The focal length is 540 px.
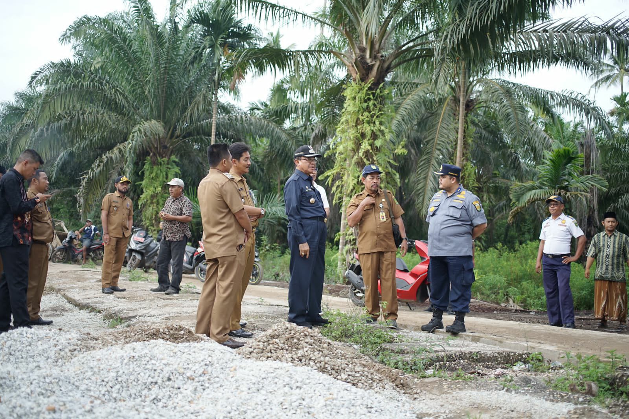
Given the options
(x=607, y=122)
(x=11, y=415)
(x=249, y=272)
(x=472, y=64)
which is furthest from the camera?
(x=607, y=122)

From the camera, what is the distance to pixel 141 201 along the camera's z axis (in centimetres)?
1739

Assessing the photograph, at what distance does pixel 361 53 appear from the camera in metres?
11.4

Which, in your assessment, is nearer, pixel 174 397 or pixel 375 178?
pixel 174 397

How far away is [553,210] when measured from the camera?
24.7 ft

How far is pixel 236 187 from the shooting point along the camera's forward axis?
191 inches

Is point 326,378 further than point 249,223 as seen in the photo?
No

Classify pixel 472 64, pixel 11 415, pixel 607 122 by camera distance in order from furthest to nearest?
pixel 607 122
pixel 472 64
pixel 11 415

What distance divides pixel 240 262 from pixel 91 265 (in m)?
12.9

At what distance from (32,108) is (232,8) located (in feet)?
27.6

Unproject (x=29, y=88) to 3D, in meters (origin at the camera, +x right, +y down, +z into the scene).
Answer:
(-9.28, -3.95, 17.70)

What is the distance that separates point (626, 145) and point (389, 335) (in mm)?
17666

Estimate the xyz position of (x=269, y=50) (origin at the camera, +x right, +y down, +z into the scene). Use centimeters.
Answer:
(-98, -344, 1175)

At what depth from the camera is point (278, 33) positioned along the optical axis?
2870cm

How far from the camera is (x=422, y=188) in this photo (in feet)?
46.6

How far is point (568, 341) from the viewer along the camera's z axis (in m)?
5.32

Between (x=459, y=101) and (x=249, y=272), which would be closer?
(x=249, y=272)

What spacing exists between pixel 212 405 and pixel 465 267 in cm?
346

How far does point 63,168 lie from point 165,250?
17.6m

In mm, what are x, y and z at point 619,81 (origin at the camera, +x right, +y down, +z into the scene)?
(21989, -9246, 39156)

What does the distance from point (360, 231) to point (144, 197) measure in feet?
41.9

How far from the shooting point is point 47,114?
1549 cm

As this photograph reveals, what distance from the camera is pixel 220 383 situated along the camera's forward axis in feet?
11.2
